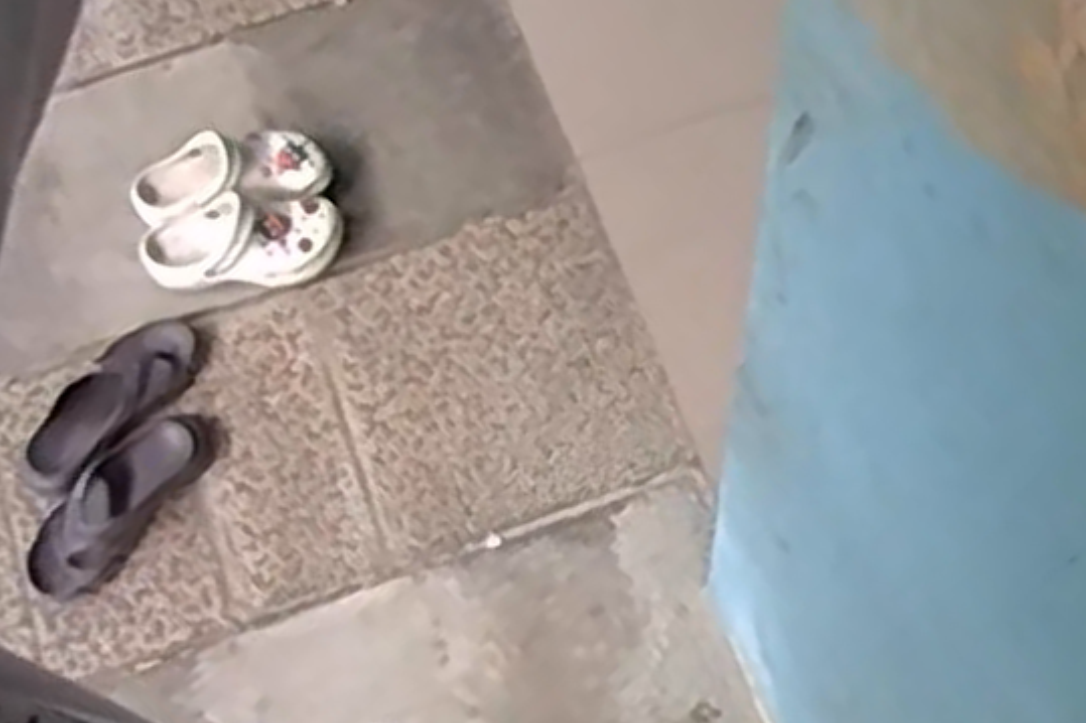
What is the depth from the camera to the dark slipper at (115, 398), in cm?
174.4
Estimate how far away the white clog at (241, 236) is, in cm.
180.2
